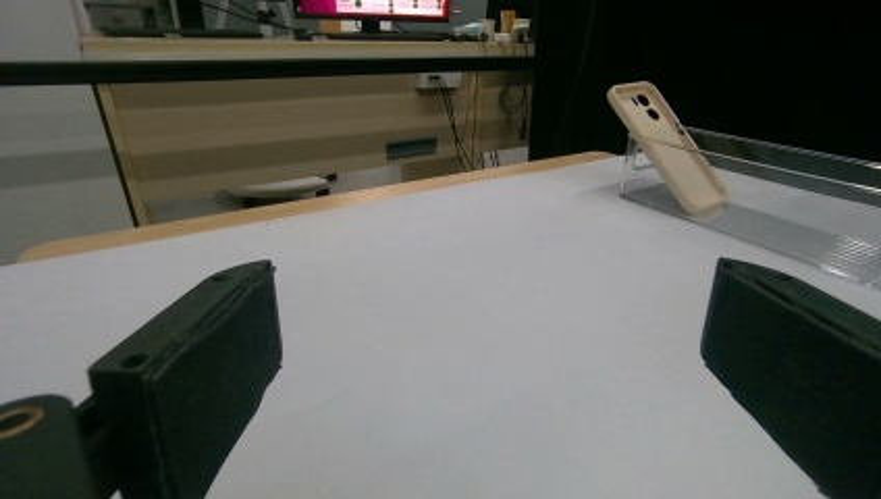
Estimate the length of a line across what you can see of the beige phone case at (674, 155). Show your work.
Actual size ≈ 17.1 cm
Edges: (624, 84), (711, 207)
Size in the image = √((711 − 624)² + (207 − 84)²) = 151 px
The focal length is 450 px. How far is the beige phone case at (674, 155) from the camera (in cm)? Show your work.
Depth = focal length × actual size / size in the image = 450 × 17.1 / 151 = 51.0 cm
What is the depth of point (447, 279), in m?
0.34
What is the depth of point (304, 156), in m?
1.48
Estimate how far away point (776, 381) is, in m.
0.08
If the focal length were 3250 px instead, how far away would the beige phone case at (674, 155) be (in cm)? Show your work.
Depth = focal length × actual size / size in the image = 3250 × 17.1 / 151 = 368.0 cm
